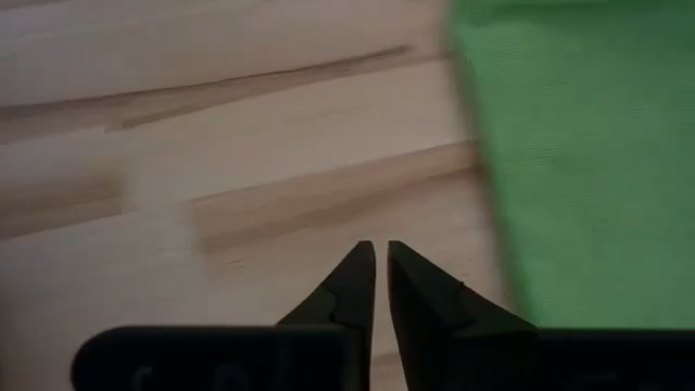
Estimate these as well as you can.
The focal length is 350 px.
The approach depth from the fingertips to the lime green towel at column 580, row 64 is about 94 millimetres.
For a straight-on approach to the lime green towel, shift the end effector 107 millimetres to the right and 59 millimetres up.
